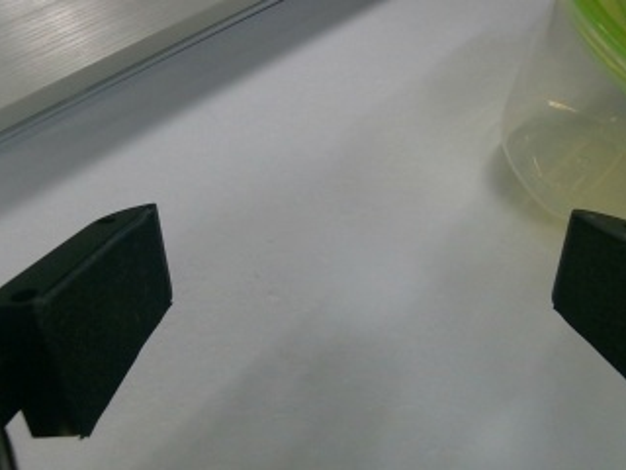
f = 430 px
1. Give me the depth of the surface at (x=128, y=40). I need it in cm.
21.2 cm.
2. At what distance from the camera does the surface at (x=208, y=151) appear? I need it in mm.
188 mm.
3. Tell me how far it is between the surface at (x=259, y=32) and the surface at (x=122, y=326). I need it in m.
0.204 m.
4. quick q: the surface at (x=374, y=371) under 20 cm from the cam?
Yes.
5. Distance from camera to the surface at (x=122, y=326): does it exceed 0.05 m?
Yes.
